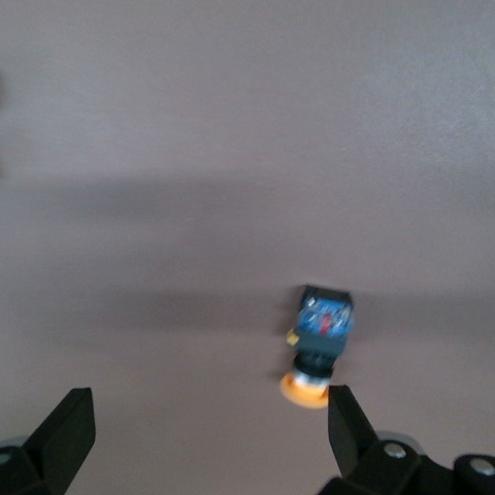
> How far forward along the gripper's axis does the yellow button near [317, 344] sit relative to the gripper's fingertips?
The yellow button near [317, 344]: 104 mm.
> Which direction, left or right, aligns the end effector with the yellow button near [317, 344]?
Right for the yellow button near [317, 344].
